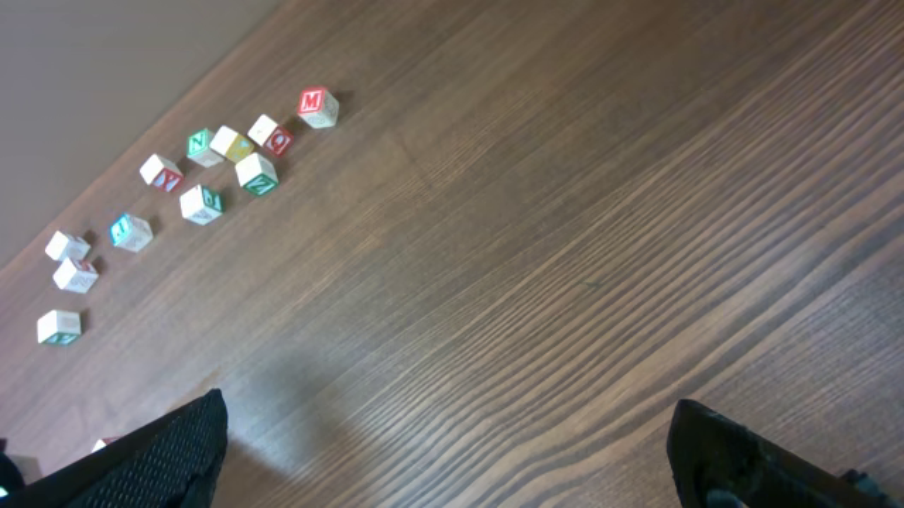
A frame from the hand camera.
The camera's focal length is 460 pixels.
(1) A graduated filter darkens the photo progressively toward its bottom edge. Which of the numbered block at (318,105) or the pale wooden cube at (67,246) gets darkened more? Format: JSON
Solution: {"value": "the pale wooden cube"}
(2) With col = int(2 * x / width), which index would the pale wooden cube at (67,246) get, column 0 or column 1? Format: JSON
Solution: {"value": "column 0"}
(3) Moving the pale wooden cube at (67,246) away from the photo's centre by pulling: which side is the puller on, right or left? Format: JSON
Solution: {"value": "left"}
